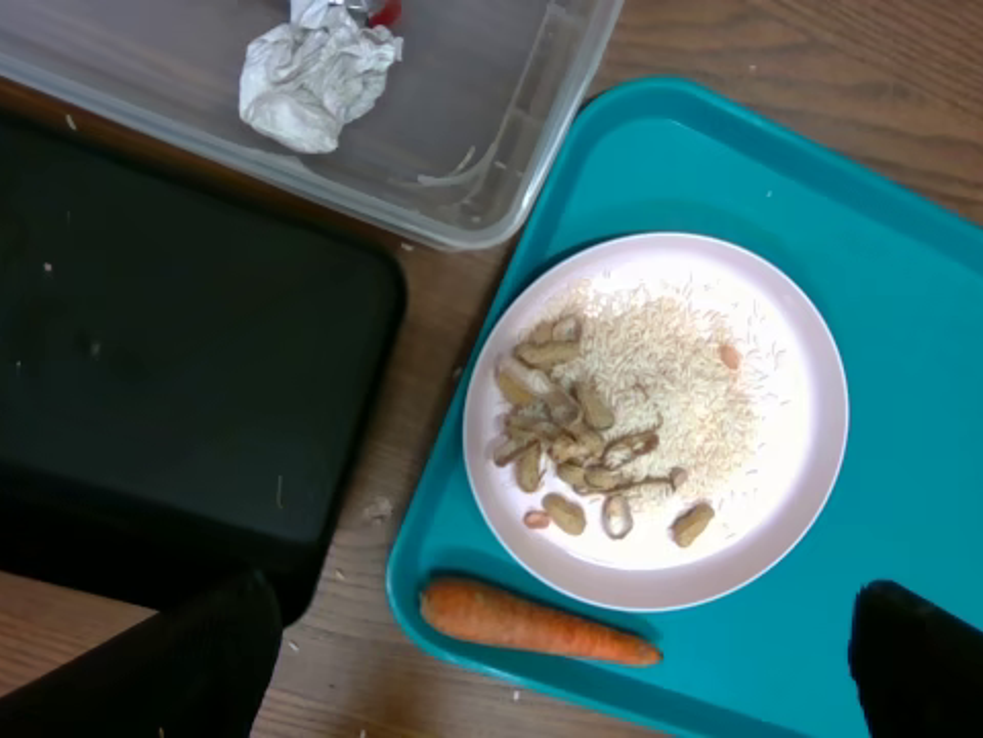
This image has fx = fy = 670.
Prompt: Is the white plate near [644, 577] narrow enough to fit between fingers that open to 75 mm?
(A) Yes (B) No
Response: B

Prompt: Horizontal centring check: should the white plate near [644, 577] move left or right, with the camera held still?
(A) left (B) right
Response: A

